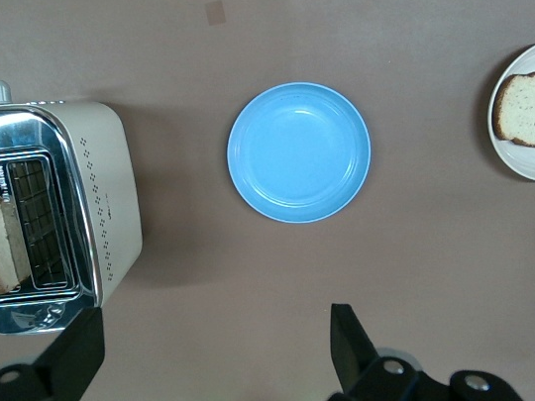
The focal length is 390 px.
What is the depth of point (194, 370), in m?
0.63
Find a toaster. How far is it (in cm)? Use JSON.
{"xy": [54, 158], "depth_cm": 38.2}
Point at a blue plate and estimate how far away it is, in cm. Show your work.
Pixel: (298, 146)
Endpoints: (227, 152), (370, 152)
Size in pixels = 370 − 227 = 143 px
Physical size ≈ 19.9 cm
Distance from the camera = focal length × physical size / size in pixels = 390 × 19.9 / 143 = 54.3 cm
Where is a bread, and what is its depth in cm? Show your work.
Pixel: (525, 104)
Endpoints: (525, 75), (525, 145)
Size in pixels = 145 − 75 = 70 px
Physical size ≈ 9.5 cm
Distance from the camera = focal length × physical size / size in pixels = 390 × 9.5 / 70 = 52.9 cm
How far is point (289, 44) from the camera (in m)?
0.53
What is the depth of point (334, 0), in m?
0.52
